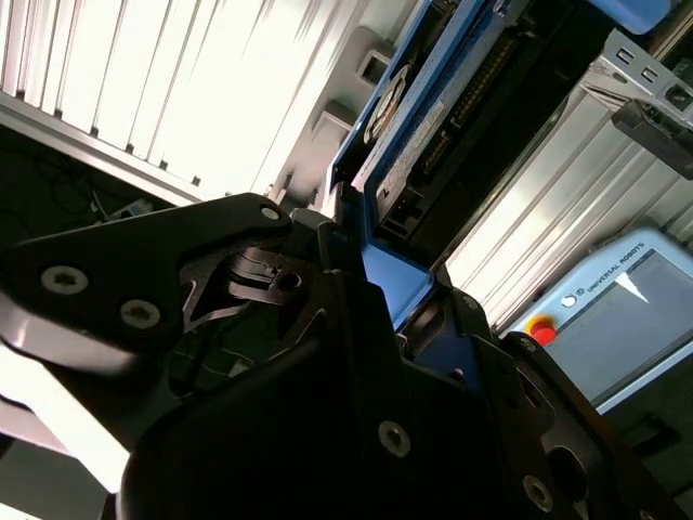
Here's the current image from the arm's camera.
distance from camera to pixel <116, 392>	2.6 inches
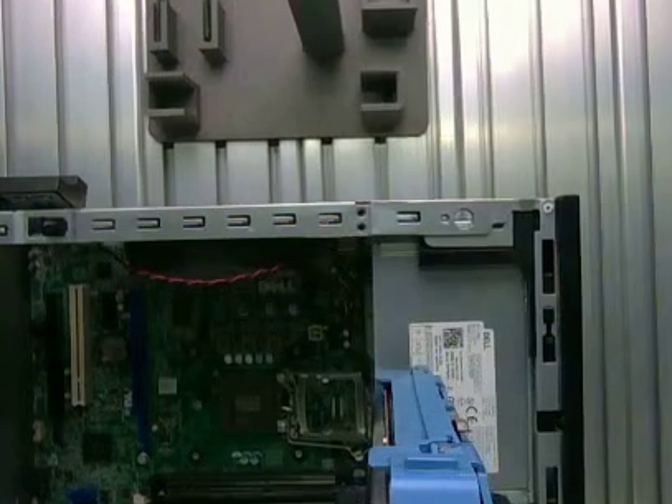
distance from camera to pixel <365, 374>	18.2 inches
